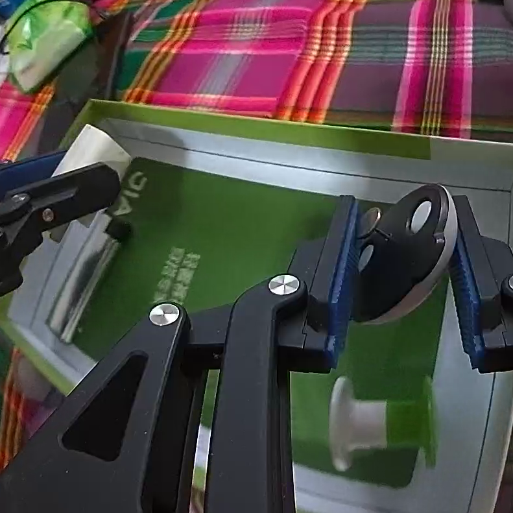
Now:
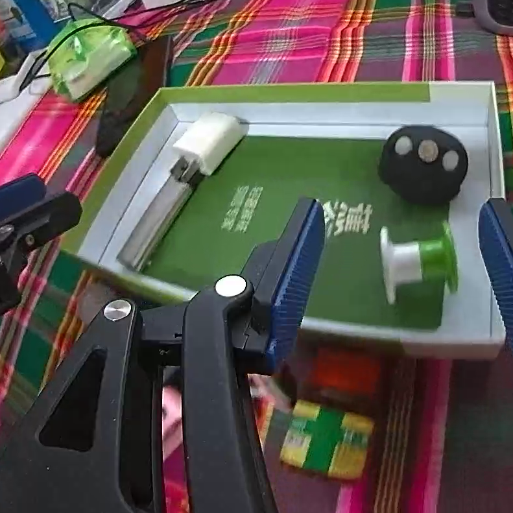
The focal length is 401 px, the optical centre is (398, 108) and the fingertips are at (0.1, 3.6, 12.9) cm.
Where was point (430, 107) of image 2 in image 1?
[430, 166]
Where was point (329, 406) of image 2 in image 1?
out of view
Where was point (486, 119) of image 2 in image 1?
[510, 187]
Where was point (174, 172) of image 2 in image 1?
[101, 220]
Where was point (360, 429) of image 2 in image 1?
out of view
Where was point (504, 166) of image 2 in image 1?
out of view
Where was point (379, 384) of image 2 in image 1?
out of view
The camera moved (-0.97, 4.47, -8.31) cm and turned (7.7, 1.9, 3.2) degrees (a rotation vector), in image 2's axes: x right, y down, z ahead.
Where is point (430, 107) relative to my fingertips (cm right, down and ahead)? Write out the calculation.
Same point in image 1: (430, 166)
Lens distortion: small
Without the rotation = (430, 166) rotated by (-7.7, -1.9, -3.2) degrees = (422, 221)
Disparity in y = 221 - 107 = 114 px
Pixels from centre = 221 - 108 = 113 px
Depth = (focal length × move down - pixels from centre × move ahead) / disparity = (401 × 4.47 - 113 × (-8.31)) / 114 = (1792.47 - (-939.03)) / 114 = 2731.5 / 114 = 24.0 cm
Right of the camera = (x - centre x) × depth / focal length = (430 - 398) × 24.0 / 401 = 1.9 cm
Down from the camera = (y - centre y) × depth / focal length = (107 - 108) × 24.0 / 401 = -0.1 cm
From the fingertips = (right, down, depth) - fingertips = (1.9, -0.1, 24.0) - (0.1, 3.6, 12.9) = (1.8, -3.7, 11.1) cm
If I closed now, would that point be between the fingertips? no
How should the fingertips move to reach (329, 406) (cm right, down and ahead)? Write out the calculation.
Same point in image 1: out of view, so can't triangulate
Depth ≈ 11.4 cm
Right of the camera ≈ -2.5 cm
Down from the camera ≈ 10.8 cm
From the fingertips = (right, down, depth) - fingertips = (-2.5, 10.8, 11.4) - (0.1, 3.6, 12.9) = (-2.6, 7.2, -1.5) cm
If I closed now, would that point be between the fingertips? no
